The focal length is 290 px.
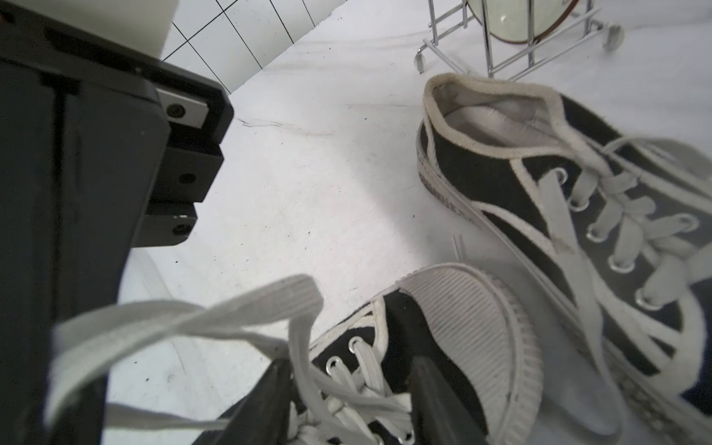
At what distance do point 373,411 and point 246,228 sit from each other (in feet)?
0.78

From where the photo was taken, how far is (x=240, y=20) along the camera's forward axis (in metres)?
0.51

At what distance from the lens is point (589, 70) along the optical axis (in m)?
0.24

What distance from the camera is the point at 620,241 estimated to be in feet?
0.42

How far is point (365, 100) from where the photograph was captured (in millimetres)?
353

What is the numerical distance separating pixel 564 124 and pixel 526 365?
112 mm

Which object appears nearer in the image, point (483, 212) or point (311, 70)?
point (483, 212)

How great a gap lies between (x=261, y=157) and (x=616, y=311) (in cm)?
37.0

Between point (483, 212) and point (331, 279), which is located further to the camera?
point (331, 279)

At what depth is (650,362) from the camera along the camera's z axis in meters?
0.12

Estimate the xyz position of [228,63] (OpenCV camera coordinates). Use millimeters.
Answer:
(-250, -290, 543)

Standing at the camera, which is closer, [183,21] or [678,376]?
[678,376]

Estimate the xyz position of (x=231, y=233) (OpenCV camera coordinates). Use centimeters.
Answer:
(-14.2, 1.2, 32.4)

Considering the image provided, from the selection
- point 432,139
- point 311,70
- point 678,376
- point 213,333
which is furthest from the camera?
point 311,70

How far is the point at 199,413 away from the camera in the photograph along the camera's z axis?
0.23 m

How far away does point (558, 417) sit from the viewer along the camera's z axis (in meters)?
0.15

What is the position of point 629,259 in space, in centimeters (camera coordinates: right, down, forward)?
(11.7, 1.4, 12.5)

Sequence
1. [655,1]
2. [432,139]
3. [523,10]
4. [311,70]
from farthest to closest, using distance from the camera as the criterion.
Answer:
[311,70]
[655,1]
[523,10]
[432,139]

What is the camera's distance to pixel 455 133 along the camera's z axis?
16.9 cm

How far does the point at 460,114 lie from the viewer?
18.8 centimetres

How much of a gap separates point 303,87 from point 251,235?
0.25 m

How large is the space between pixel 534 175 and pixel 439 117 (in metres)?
0.06

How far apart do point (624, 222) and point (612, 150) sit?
0.03 m
